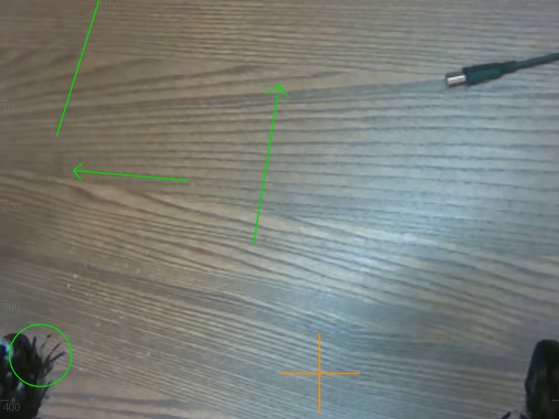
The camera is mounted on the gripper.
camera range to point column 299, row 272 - 38.9 cm.
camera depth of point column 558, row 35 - 34.3 cm.
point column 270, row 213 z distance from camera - 39.9 cm.
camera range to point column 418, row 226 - 36.4 cm.
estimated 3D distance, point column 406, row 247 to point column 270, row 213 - 10.9 cm.
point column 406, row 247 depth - 36.6 cm.
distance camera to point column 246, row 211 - 40.5 cm.
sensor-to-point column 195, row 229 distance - 41.7 cm.
